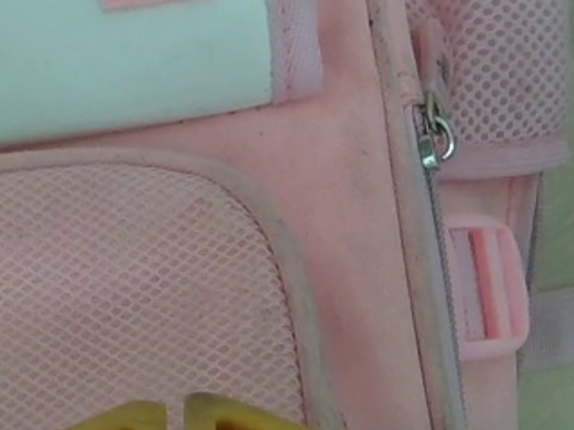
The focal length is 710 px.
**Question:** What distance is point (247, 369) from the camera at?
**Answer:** 11.8 cm

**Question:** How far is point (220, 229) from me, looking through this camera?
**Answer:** 12.2 cm

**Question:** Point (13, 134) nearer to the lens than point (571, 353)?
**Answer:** yes

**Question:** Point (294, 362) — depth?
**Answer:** 12.0 cm

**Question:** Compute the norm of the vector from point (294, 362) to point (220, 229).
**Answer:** 2.5 cm

